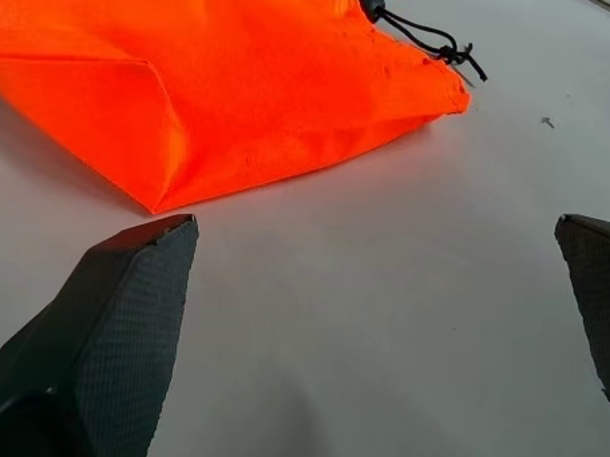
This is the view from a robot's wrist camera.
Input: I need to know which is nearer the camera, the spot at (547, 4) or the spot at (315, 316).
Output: The spot at (315, 316).
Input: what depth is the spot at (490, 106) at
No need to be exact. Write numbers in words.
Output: Twenty-four centimetres.
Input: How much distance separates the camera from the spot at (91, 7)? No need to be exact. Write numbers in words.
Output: Eighteen centimetres.
